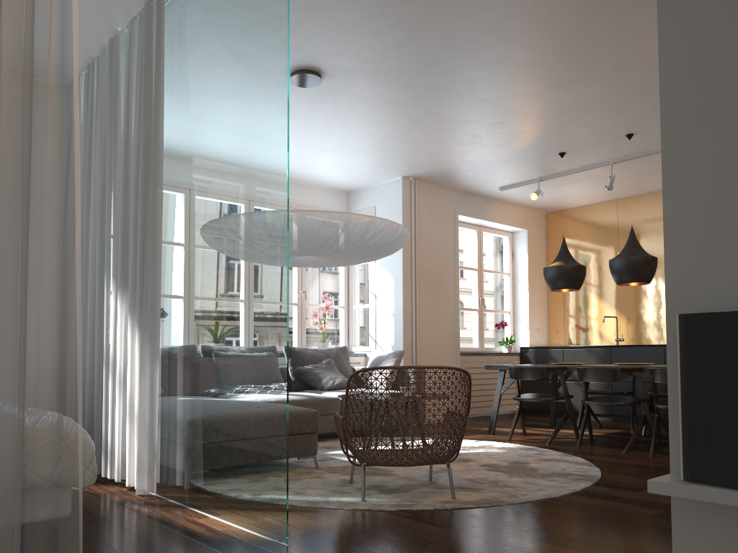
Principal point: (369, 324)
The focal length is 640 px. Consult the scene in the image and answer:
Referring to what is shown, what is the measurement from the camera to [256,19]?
2.89 metres

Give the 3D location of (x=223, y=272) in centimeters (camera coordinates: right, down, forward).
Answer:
(-69, -25, 304)

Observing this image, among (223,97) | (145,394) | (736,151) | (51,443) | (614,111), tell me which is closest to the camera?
(736,151)

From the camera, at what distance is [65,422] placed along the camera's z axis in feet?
6.76

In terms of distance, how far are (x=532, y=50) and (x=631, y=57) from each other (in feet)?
2.33

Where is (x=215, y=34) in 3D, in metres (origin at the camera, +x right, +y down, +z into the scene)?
(-0.76, -1.44, 3.18)

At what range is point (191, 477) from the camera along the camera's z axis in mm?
3232

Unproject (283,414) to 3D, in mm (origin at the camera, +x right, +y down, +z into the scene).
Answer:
(-352, 371, 2625)

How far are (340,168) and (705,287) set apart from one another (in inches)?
262

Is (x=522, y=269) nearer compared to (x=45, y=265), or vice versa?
(x=45, y=265)

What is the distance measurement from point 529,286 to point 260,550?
6826 millimetres

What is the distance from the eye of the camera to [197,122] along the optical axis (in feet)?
10.8

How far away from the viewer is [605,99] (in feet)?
16.5

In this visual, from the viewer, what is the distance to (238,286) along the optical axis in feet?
9.61

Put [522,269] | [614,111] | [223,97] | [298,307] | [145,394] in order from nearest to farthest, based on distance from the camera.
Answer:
[223,97], [145,394], [614,111], [298,307], [522,269]

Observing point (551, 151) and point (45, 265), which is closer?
point (45, 265)

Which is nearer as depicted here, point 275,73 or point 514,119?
point 275,73

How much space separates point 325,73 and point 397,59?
545 mm

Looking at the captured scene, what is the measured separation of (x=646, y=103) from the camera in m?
5.11

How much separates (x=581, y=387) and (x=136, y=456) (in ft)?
18.9

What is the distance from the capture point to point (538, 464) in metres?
4.42

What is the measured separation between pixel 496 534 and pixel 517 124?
3951 millimetres

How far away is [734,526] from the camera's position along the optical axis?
1.39ft
